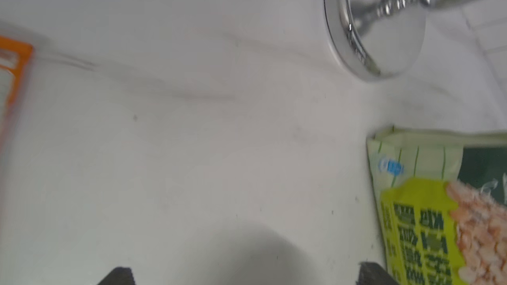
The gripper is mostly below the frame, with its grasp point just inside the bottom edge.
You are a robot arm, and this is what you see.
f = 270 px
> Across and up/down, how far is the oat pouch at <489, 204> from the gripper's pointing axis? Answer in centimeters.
22.2 centimeters to the right; 7.2 centimeters down
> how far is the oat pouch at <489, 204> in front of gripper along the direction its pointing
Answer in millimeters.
~111 millimeters
